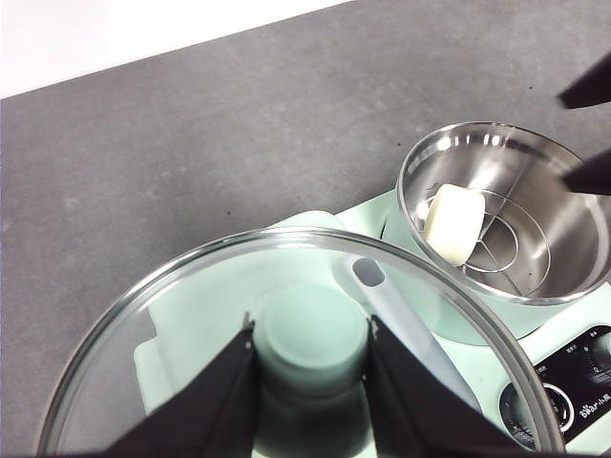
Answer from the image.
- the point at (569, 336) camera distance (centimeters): 34.7
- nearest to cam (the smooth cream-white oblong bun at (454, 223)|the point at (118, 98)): smooth cream-white oblong bun at (454, 223)
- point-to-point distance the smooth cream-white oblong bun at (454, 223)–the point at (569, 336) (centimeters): 13.4
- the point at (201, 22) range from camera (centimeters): 60.0
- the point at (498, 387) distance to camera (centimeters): 32.2
